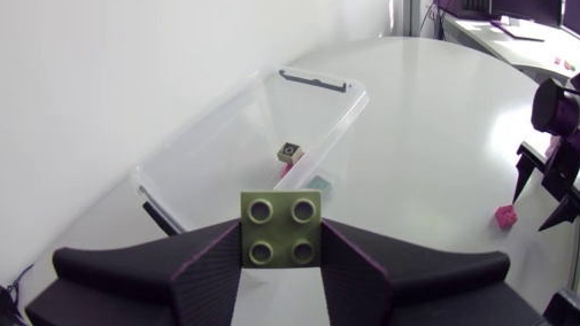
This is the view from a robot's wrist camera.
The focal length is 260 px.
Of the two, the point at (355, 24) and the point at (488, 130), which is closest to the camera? Between the point at (355, 24) and the point at (488, 130), the one closer to the camera is the point at (488, 130).
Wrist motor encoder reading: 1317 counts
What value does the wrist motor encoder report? The wrist motor encoder reports 1317 counts.
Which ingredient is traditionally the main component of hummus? Chickpeas.
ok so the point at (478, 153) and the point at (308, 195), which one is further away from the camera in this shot Given the point at (478, 153) and the point at (308, 195), the farther one from the lens is the point at (478, 153).
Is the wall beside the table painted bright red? No, the wall is white.
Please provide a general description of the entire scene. A dark gripper holds an olive-green toy brick above a white table. Behind it is a clear plastic container with toy bricks inside, next to a white wall. On the right, a pink brick lies on the table near another dark gripper, and a desk is visible in the background.
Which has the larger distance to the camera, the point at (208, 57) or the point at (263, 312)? Of the point at (208, 57) and the point at (263, 312), the one sitting further away is the point at (208, 57).
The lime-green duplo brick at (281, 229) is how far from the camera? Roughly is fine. Along the camera's viewing axis, the lime-green duplo brick at (281, 229) is 10 centimeters out.
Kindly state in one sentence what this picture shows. The picture shows a gripper holding a toy brick over a white table, with a clear plastic container and further bricks nearby.
